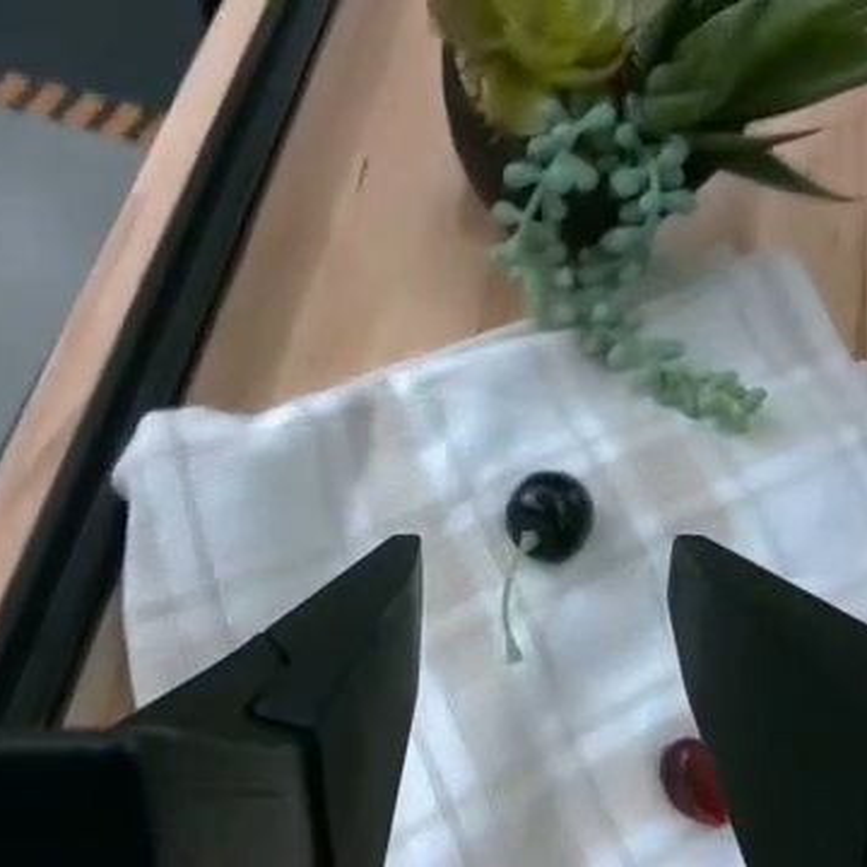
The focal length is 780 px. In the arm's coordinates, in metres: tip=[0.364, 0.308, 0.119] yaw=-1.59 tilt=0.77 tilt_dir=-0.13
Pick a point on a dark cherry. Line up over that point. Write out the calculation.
Dark cherry: pixel (550, 511)
Where the gripper would land: (484, 673)
Gap right in the image ≈ 0.015 m
Gap up in the image ≈ 0.040 m
Image right, in the arm's axes = (cos(yaw), sin(yaw)) = (cos(-1.59), sin(-1.59)) = (-0.019, -1.000)
Image up, in the arm's axes = (-sin(yaw), cos(yaw)) = (1.000, -0.019)
Move = gap right · image right + gap up · image up = 0.015 · (-0.019, -1.000) + 0.040 · (1.000, -0.019) = (0.040, -0.016) m
New position = tip + move = (0.364, 0.308) + (0.040, -0.016) = (0.404, 0.292) m
Distance to move = √(0.040² + (-0.016)²) = 0.043 m
Already lined up (within 0.02 m)? 0.043 ≥ 0.02, so no
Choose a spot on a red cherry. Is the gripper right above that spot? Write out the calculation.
Red cherry: pixel (689, 776)
Where the gripper would land: (484, 673)
Gap right in the image ≈ 0.052 m
Gap up in the image ≈ -0.026 m
Image right, in the arm's axes = (cos(yaw), sin(yaw)) = (cos(-1.59), sin(-1.59)) = (-0.019, -1.000)
Image up, in the arm's axes = (-sin(yaw), cos(yaw)) = (1.000, -0.019)
Move = gap right · image right + gap up · image up = 0.052 · (-0.019, -1.000) + (-0.026) · (1.000, -0.019) = (-0.027, -0.052) m
New position = tip + move = (0.364, 0.308) + (-0.027, -0.052) = (0.337, 0.256) m
Distance to move = √((-0.027)² + (-0.052)²) = 0.059 m
Lined up (within 0.02 m)? 0.059 ≥ 0.02, so no
